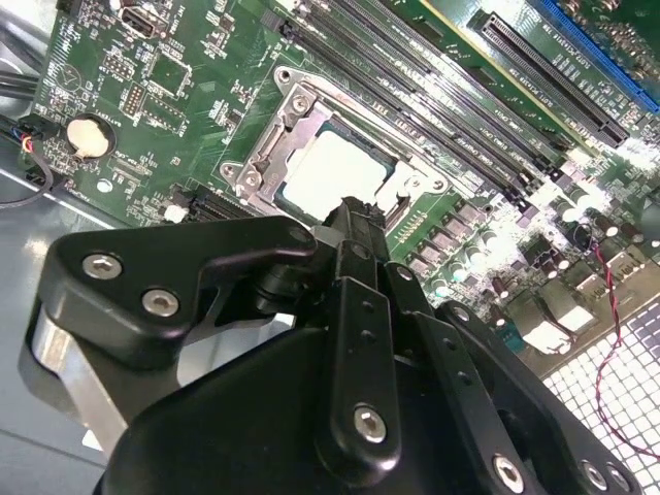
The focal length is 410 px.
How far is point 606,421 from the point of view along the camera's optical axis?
195 millimetres

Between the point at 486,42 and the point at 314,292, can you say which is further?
the point at 486,42

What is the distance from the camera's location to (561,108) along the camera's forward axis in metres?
0.19

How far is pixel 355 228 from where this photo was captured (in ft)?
0.45

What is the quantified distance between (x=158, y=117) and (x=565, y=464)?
20.6 centimetres

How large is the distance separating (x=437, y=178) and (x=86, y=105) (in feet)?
0.58

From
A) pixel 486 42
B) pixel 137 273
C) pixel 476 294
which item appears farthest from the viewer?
pixel 476 294

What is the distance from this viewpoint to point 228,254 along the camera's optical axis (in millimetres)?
90

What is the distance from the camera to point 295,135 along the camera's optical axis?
19.5 cm

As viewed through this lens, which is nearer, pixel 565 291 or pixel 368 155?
pixel 368 155

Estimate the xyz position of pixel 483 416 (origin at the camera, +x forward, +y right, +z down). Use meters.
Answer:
(0.074, 0.028, 0.031)

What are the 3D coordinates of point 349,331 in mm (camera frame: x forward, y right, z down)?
(81, 4, 17)

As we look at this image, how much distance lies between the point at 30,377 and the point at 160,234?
36mm

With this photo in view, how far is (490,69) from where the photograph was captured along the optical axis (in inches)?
6.25

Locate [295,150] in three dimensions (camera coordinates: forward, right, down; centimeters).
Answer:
(20.0, -1.6, -4.7)

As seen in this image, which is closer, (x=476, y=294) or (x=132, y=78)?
(x=132, y=78)

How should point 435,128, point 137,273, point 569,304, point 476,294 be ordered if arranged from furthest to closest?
point 476,294 → point 569,304 → point 435,128 → point 137,273

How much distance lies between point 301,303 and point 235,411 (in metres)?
0.05

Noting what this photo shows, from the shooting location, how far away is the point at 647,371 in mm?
192

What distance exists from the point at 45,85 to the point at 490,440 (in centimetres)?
23.2

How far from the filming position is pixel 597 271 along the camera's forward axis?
22.3 cm

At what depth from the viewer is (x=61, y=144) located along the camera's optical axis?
20.8 cm
